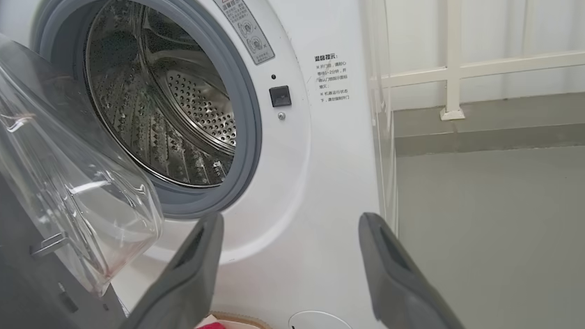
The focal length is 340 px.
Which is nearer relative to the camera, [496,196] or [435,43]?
[496,196]

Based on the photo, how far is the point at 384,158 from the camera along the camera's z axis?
41.5cm

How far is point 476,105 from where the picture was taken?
1.048 metres

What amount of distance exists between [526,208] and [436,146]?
0.945 ft

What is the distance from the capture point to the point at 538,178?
0.827 metres

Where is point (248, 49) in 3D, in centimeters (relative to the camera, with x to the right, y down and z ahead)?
(-4.2, -11.4, 34.1)

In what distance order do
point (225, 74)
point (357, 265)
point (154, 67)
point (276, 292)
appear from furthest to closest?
point (154, 67), point (276, 292), point (357, 265), point (225, 74)

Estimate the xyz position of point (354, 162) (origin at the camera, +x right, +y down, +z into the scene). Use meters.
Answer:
(0.065, -0.001, 0.351)

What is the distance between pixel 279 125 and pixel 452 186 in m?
0.631

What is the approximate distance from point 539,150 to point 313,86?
891 mm

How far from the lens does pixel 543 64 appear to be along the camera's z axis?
924mm

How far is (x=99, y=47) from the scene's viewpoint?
0.497m

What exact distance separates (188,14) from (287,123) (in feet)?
0.486

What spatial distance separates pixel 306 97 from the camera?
347mm

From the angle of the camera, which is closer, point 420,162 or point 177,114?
point 177,114

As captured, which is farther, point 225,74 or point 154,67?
point 154,67

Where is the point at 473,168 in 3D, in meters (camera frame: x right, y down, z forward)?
(0.478, 0.012, 0.902)

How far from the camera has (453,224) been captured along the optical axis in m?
0.730

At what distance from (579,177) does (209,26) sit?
91.0 centimetres

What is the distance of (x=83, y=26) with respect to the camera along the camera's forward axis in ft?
1.361

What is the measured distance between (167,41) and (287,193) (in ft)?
1.448

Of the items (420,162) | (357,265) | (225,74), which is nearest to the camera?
(225,74)

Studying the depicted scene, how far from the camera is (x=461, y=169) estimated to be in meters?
0.906
